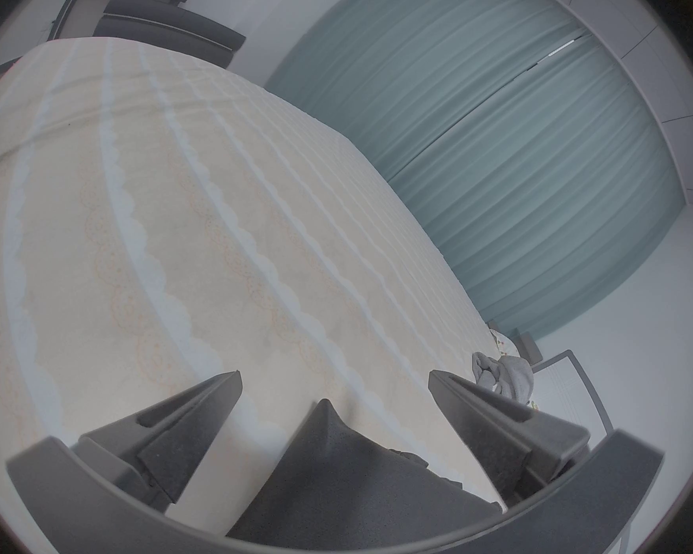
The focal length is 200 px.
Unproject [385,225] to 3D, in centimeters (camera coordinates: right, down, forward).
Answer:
(9.2, -12.2, 47.6)

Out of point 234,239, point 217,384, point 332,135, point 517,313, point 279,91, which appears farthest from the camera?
point 279,91

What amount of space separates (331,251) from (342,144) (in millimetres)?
807

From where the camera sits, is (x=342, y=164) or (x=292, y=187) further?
(x=342, y=164)

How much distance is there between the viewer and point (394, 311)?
0.266 m

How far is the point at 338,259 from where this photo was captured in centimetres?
23.3

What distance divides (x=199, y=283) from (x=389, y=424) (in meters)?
0.180

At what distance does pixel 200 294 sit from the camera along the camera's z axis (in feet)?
0.335

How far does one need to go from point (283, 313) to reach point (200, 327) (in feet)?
0.191

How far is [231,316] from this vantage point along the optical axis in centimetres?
11.0

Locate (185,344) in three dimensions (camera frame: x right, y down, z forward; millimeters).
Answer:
(-81, 34, 83)

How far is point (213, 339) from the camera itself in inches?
3.75

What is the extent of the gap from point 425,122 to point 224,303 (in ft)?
5.277

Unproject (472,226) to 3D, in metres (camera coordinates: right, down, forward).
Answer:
(0.861, -0.340, 1.258)

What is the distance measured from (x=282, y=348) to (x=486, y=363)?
20.73 inches

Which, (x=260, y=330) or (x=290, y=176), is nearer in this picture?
(x=260, y=330)

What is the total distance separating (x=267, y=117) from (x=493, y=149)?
1412 millimetres

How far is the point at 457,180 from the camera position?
120.0 cm

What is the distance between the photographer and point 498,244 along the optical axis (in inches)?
47.87

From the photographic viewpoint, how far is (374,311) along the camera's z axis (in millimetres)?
230

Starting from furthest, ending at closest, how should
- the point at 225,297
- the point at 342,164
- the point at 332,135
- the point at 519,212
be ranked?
the point at 519,212 > the point at 332,135 > the point at 342,164 > the point at 225,297

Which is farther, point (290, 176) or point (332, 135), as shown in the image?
point (332, 135)

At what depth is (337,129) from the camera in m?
1.379
